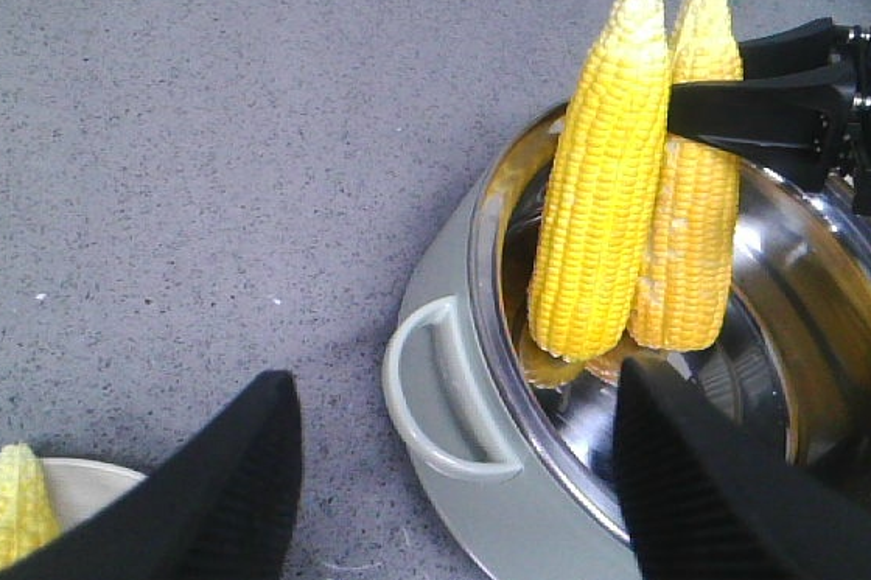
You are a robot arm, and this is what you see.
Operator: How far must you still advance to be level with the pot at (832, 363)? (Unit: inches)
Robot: Looks like 9.4 inches.
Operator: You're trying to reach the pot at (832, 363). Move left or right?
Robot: Confirmed: right.
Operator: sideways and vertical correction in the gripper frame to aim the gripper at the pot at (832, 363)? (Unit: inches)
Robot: Move 7.8 inches to the right and 5.5 inches down.
